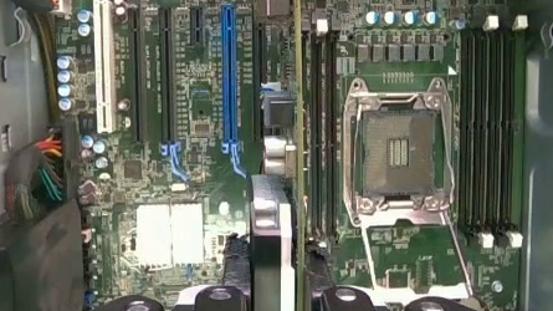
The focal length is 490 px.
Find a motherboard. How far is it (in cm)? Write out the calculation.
Location: (172, 66)
Edges: (61, 106), (520, 115)
Size in pixels = √((520 − 61)² + (115 − 106)²) = 459 px
Physical size ≈ 31.5 cm
Distance from the camera = focal length × physical size / size in pixels = 490 × 31.5 / 459 = 33.6 cm
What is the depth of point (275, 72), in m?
0.332
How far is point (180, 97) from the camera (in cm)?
33.1
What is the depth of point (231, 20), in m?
0.325
